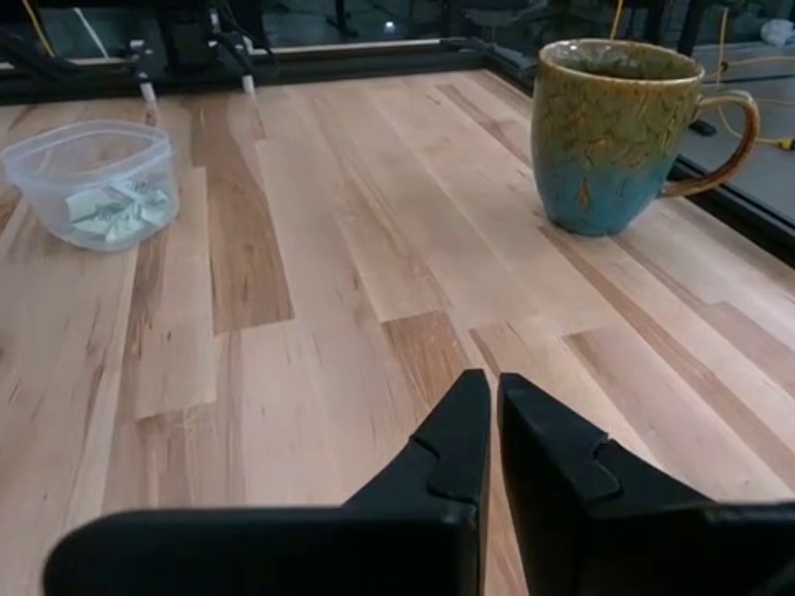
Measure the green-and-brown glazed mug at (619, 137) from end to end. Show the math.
Actual span ≈ 14.8 cm
Endpoints: (530, 137), (757, 137)
Span in pixels = 757 − 530 = 227 px
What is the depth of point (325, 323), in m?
0.299
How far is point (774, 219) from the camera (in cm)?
38.1
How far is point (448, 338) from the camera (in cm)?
29.4
